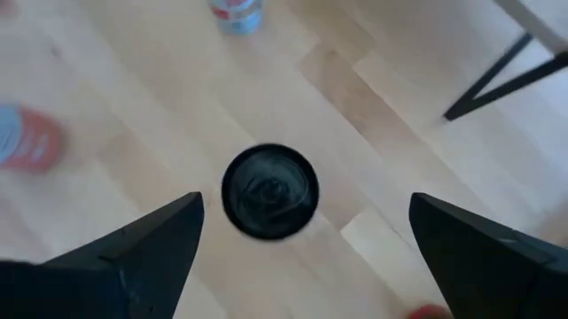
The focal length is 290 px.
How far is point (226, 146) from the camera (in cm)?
32.0
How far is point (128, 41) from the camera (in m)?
0.33
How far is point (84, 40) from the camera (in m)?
0.33
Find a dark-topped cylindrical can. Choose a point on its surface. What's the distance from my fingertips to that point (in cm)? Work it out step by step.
Where the fingertips would meet: pixel (311, 208), depth ≈ 10.9 cm
Dark-topped cylindrical can: pixel (271, 190), depth ≈ 31.5 cm
Ahead = object depth - fingertip depth = 31.5 - 10.9 = 20.6 cm
Right of the fingertips ≈ -2.3 cm
Down from the fingertips ≈ 1.5 cm
Distance = √(ahead² + right² + down²) = √(20.6² + (-2.3)² + 1.5²) = 20.8 cm
